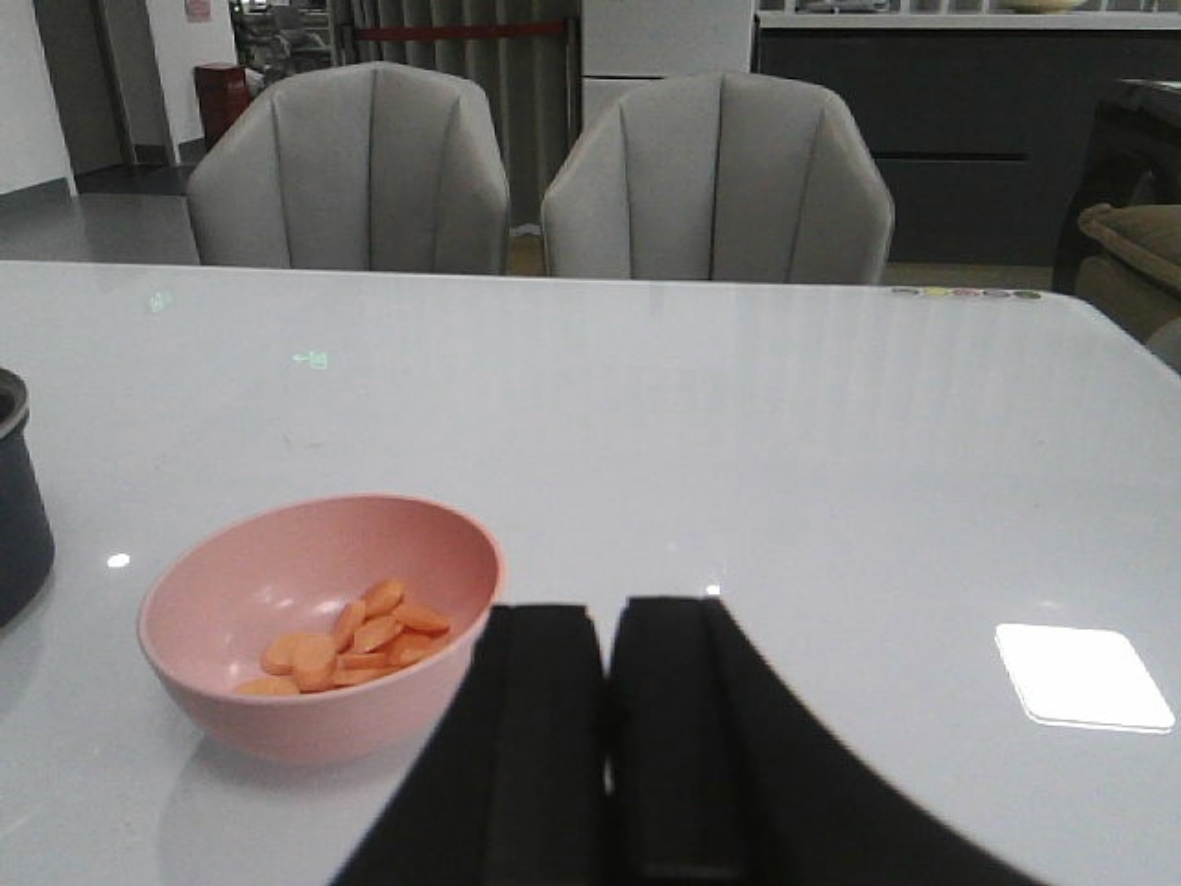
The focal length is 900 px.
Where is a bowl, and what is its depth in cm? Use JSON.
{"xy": [281, 571], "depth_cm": 39.1}
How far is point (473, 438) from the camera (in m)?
0.590
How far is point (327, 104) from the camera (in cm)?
120.1
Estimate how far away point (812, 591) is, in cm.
43.3
